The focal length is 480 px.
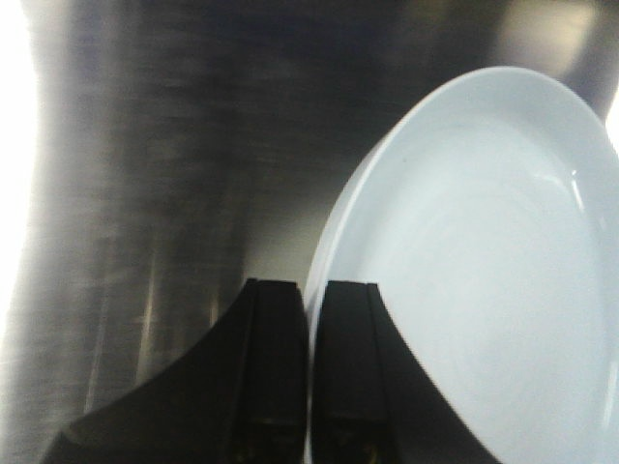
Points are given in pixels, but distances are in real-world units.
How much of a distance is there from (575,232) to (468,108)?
2.83 inches

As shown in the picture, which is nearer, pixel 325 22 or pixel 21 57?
pixel 21 57

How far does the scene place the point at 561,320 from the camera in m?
0.182

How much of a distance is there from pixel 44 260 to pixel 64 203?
2.8 centimetres

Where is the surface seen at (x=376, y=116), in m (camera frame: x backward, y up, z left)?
(-0.273, 0.053, -0.044)

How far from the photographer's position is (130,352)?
0.719 feet

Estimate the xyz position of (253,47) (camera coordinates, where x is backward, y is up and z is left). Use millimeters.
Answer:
(-266, 90, 25)

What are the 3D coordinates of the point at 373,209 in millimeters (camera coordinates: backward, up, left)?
(-142, 0, -22)

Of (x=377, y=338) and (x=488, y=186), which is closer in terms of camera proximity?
(x=377, y=338)

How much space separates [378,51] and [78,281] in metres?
0.204

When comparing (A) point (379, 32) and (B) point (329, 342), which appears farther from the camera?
(A) point (379, 32)

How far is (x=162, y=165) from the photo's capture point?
0.790ft

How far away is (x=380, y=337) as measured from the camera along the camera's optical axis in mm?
90

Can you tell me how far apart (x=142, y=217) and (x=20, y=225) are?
53 millimetres

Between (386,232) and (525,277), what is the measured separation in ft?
0.213

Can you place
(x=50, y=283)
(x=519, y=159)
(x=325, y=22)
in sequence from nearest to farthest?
(x=519, y=159) → (x=50, y=283) → (x=325, y=22)

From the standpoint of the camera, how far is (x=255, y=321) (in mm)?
94

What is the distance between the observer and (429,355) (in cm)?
15.9

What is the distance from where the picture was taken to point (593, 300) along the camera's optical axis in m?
0.186

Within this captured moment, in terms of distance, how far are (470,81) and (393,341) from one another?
0.308ft

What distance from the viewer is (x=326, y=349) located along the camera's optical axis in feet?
0.284

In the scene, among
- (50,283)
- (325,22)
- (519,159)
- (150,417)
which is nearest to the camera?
(150,417)

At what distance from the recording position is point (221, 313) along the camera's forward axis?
23.1 cm
